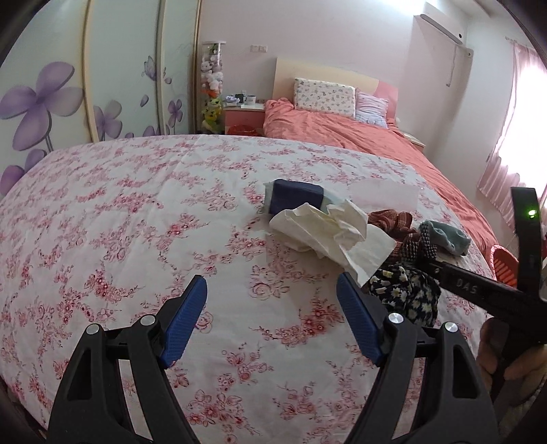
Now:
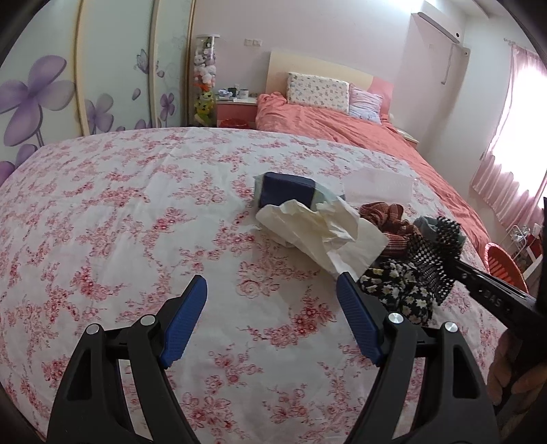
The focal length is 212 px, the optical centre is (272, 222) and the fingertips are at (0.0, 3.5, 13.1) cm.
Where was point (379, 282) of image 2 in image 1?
[388, 284]
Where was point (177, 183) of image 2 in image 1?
[189, 189]
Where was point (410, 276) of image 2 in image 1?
[416, 280]
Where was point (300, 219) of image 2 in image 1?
[312, 221]
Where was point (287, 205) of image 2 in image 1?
[300, 209]
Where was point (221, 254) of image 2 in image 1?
[234, 258]
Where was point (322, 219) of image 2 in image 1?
[333, 219]
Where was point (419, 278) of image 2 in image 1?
[425, 283]
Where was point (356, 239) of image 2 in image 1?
[365, 240]
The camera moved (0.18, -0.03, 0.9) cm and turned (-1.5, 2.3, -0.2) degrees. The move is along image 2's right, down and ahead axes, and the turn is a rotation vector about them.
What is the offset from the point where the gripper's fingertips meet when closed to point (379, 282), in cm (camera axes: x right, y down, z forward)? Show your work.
In image 1: (388, 284)
Lens distortion: too large to triangulate
Depth ≈ 15.5 cm
Right of the camera ≈ 8.9 cm
Down from the camera ≈ 5.0 cm
From the fingertips = (right, down, depth) - fingertips = (8.9, 5.0, 15.5) - (0.0, 3.5, 13.1) = (8.9, 1.5, 2.4) cm
Would closing now pinch that exact spot? no
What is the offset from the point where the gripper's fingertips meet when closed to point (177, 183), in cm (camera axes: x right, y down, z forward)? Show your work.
In image 1: (189, 189)
Lens distortion: small
With the camera's turn undone = (189, 189) rotated by (1.5, -2.3, 0.2) degrees = (179, 182)
Shift in x = 179 - 177 = 2 px, too small to triangulate
Depth ≈ 26.0 cm
Right of the camera ≈ -12.7 cm
Down from the camera ≈ -5.3 cm
From the fingertips = (right, down, depth) - fingertips = (-12.7, -5.3, 26.0) - (0.0, 3.5, 13.1) = (-12.7, -8.8, 12.9) cm
Would closing now pinch that exact spot? no
